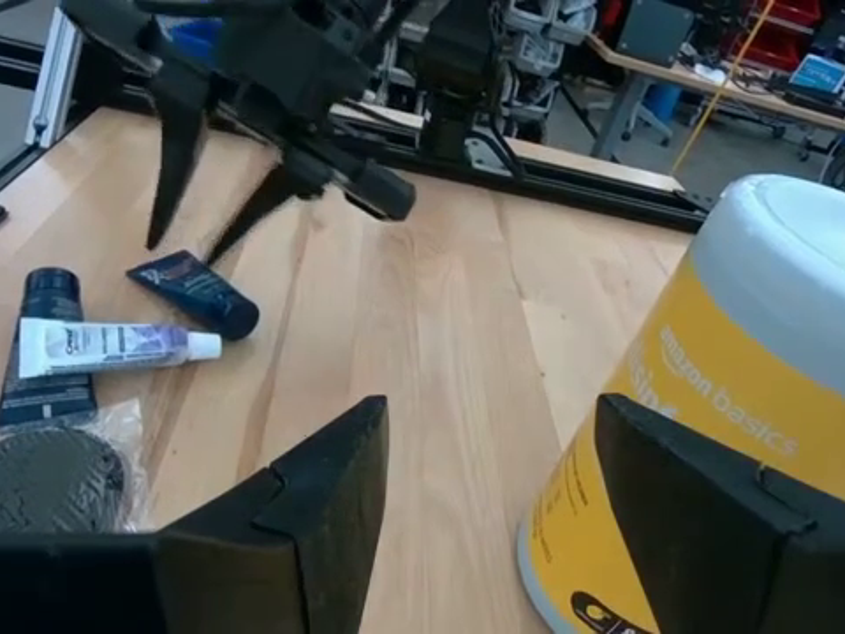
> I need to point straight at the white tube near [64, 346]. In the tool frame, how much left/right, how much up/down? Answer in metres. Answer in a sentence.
Shift 0.213 meters left and 0.066 meters down.
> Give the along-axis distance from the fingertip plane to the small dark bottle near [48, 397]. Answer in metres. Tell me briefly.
0.165 meters more.
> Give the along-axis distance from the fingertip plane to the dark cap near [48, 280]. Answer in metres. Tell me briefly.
0.225 meters more.
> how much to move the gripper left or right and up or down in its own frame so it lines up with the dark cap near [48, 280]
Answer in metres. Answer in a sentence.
Move the gripper 0.241 meters left and 0.041 meters down.
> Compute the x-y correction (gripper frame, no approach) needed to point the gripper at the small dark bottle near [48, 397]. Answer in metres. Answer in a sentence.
Move 0.213 meters left and 0.086 meters down.
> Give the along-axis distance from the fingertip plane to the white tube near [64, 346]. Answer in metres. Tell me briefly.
0.186 meters more.
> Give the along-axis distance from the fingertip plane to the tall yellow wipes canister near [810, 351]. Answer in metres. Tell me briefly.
0.051 meters more.
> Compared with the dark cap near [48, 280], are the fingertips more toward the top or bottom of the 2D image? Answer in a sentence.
The fingertips are nearer the bottom of the 2D image than the dark cap near [48, 280].
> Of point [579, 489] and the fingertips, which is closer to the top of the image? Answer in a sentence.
The fingertips are closer to the top edge than point [579, 489].
